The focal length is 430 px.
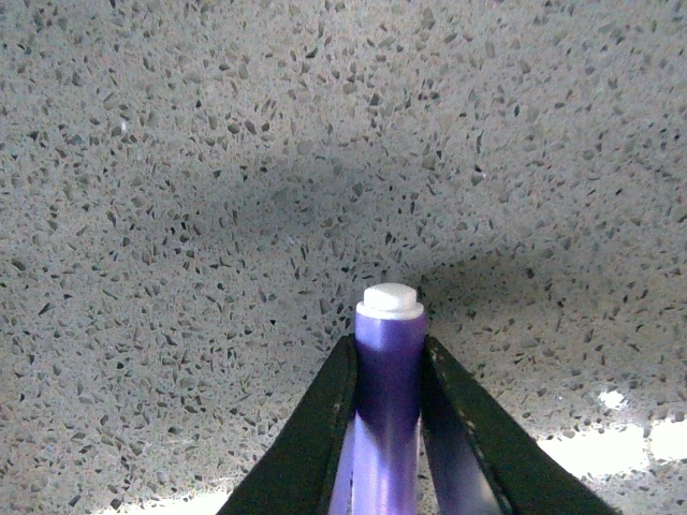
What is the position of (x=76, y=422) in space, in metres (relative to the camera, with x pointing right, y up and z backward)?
(-0.069, -0.041, -0.110)

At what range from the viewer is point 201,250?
0.343 feet

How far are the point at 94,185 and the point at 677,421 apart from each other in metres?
0.155

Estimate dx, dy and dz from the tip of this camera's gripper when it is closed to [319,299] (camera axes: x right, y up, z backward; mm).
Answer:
(-15, 13, -3)

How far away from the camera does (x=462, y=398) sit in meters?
0.076

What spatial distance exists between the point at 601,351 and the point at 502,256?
34 mm

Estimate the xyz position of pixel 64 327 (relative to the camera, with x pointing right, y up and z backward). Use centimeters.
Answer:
(-7.1, -1.6, -10.8)

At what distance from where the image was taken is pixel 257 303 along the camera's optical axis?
10.5 cm

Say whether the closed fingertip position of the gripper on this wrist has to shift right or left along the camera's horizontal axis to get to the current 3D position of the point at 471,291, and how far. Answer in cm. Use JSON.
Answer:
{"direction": "right", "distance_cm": 2.2}

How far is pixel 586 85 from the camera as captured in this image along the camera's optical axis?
9.7 cm

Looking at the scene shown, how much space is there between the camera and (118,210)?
10.4cm

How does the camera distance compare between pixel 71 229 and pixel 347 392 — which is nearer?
pixel 347 392

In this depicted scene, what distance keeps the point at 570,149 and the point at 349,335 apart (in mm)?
67

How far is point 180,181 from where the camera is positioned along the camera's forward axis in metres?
0.103

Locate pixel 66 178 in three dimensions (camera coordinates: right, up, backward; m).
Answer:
(-0.068, 0.021, -0.104)

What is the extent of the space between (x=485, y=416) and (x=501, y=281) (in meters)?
0.041

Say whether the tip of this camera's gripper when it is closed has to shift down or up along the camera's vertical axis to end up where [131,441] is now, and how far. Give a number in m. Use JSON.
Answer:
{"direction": "down", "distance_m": 0.025}

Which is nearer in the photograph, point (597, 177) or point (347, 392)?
point (347, 392)

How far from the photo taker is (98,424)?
11.0 centimetres

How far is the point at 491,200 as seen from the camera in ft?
0.331

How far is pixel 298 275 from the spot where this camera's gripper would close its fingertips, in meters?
0.027

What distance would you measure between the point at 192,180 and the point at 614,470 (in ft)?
0.418

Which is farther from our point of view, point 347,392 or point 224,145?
point 224,145

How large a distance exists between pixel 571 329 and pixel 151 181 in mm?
108

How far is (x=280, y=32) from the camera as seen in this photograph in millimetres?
99
